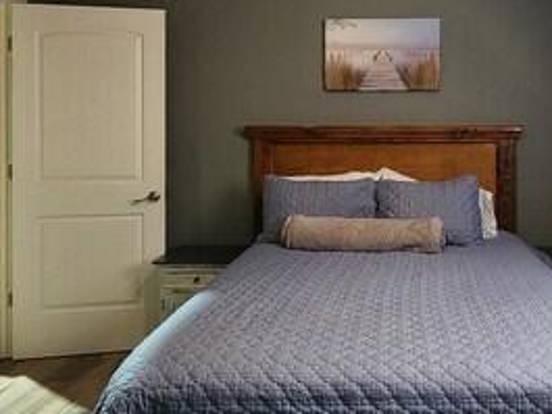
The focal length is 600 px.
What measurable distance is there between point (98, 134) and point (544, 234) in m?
2.77

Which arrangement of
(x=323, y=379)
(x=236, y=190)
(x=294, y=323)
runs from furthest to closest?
1. (x=236, y=190)
2. (x=294, y=323)
3. (x=323, y=379)

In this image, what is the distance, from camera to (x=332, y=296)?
7.52ft

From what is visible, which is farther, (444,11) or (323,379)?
(444,11)

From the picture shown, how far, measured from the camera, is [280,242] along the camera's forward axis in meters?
3.28

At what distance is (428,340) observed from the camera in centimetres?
182

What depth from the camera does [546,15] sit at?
136 inches

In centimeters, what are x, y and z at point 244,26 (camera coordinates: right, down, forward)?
(-18, -115, 381)

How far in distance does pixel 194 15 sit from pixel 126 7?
42 centimetres

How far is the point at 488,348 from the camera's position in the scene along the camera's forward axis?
1.73 metres

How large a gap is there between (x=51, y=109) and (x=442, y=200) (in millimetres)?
2299

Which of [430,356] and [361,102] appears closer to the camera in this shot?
[430,356]

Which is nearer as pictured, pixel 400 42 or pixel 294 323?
pixel 294 323

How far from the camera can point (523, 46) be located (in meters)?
3.51

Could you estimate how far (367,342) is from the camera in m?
1.83

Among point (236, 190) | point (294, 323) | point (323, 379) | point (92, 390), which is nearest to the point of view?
point (323, 379)

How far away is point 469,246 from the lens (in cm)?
307

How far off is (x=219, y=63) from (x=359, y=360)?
2609mm

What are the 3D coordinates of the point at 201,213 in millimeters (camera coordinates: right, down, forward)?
(-443, 24, 4007)

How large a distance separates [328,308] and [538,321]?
71cm

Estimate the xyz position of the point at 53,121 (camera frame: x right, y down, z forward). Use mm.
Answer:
(-1245, -511, 3720)

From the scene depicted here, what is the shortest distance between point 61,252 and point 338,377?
2545 millimetres

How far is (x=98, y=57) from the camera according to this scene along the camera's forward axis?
12.0 feet
